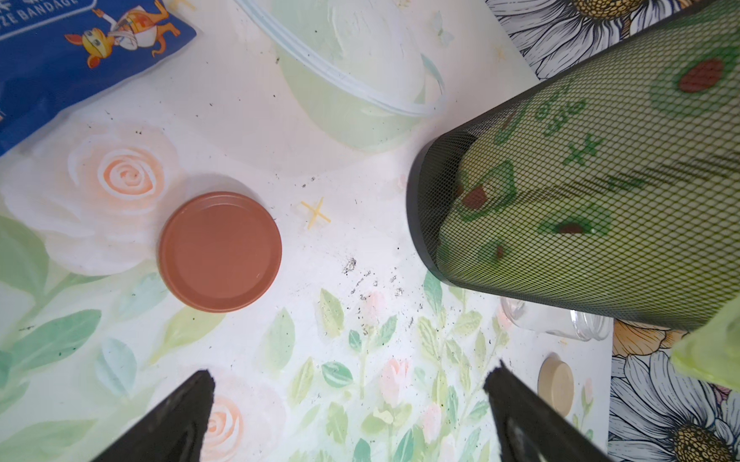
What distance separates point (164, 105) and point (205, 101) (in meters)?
0.03

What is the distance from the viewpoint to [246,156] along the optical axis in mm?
223

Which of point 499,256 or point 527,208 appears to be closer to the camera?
point 527,208

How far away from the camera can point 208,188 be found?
0.672 feet

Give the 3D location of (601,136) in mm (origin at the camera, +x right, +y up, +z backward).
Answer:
(141, 54, -181)

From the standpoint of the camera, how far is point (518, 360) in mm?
443

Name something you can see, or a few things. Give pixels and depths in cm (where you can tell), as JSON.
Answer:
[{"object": "copper lid", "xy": [221, 249], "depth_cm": 19.2}, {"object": "shallow clear bowl", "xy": [354, 70]}, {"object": "blue gauze pack", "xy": [46, 49], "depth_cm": 13.5}, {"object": "beige lid", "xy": [554, 387], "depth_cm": 47.1}, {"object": "dark mesh bin", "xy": [594, 200]}]

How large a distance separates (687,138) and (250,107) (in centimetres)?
27.4

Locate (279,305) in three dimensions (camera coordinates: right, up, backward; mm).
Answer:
(-75, -58, -231)

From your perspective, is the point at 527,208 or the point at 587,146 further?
the point at 527,208

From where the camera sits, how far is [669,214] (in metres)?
0.16

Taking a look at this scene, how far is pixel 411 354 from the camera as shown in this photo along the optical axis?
0.32 meters

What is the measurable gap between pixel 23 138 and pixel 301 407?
0.806 ft

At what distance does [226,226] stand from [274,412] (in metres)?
0.14

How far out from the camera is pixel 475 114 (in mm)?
424

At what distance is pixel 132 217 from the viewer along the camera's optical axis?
177 mm

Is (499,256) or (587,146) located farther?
(499,256)

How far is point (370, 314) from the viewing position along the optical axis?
0.29 metres
